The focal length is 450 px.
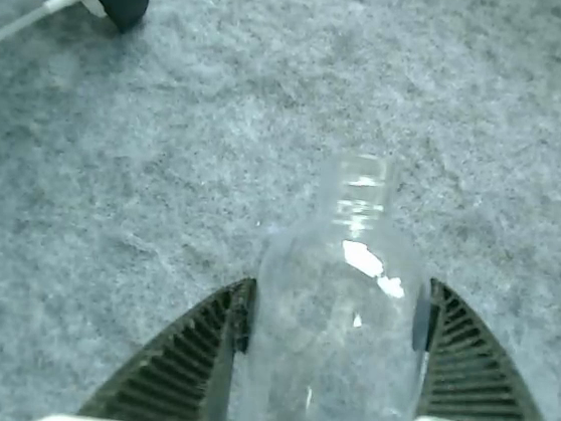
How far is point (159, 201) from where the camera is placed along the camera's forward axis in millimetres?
162

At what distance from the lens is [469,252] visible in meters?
0.162

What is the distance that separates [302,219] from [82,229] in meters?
0.075

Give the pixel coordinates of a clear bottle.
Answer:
(340, 283)

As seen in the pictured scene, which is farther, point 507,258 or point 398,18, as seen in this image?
point 398,18

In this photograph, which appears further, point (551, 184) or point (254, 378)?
point (551, 184)

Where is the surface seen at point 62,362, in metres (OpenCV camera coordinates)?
(-0.066, 0.046, 0.142)

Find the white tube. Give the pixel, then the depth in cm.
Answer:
[23, 22], 18.4 cm

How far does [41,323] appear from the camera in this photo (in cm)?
14.6

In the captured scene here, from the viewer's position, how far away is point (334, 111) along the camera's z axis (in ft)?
0.588

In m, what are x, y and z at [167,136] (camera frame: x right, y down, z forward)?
(-0.042, -0.028, 0.170)

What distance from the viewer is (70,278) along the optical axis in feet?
0.494

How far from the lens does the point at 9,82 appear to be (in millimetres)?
174

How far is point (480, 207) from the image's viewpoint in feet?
0.553

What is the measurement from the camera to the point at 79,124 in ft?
0.557

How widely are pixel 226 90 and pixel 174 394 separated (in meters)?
0.124

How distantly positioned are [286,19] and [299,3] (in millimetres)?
11

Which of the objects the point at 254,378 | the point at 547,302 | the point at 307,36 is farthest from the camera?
the point at 307,36

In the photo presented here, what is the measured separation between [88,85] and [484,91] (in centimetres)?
15.9
